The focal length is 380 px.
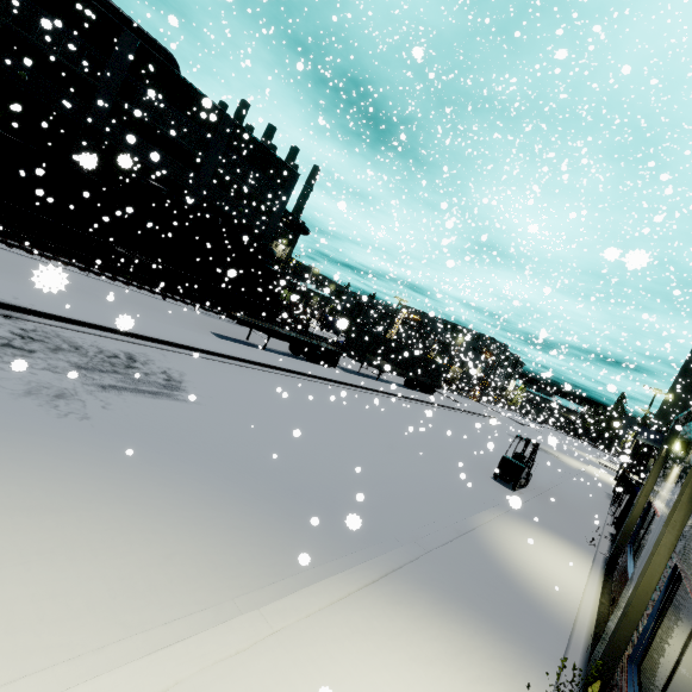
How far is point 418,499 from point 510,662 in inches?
209

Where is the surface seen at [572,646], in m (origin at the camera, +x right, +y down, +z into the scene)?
(4.07, 5.37, 6.86)

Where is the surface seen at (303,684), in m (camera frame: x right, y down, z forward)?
(-0.42, 3.36, 3.91)

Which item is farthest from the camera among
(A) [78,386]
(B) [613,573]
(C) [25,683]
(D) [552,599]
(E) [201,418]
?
(B) [613,573]

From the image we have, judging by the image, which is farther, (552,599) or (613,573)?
(613,573)

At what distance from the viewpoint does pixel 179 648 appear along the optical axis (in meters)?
3.72

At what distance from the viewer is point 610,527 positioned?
1750 centimetres

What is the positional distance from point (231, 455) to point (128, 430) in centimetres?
210

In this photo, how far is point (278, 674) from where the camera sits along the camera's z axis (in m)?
3.91

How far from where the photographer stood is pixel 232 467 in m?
8.06

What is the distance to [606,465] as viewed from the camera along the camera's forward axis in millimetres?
54542

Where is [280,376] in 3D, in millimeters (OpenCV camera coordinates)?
(-3088, 1454, 18294)

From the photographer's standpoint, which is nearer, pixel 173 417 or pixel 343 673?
pixel 343 673

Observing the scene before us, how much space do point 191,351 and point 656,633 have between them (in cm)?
1489

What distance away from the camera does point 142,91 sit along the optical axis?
27138mm

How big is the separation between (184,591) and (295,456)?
17.5 ft

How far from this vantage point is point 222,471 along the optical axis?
304 inches

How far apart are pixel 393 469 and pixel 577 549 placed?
6078 millimetres

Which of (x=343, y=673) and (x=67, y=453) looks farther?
(x=67, y=453)

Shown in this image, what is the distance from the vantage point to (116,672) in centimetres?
331

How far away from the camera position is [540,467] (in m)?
26.5

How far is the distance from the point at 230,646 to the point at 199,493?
3.12m

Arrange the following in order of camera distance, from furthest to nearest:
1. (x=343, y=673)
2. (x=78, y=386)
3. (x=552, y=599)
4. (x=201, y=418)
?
(x=201, y=418)
(x=78, y=386)
(x=552, y=599)
(x=343, y=673)
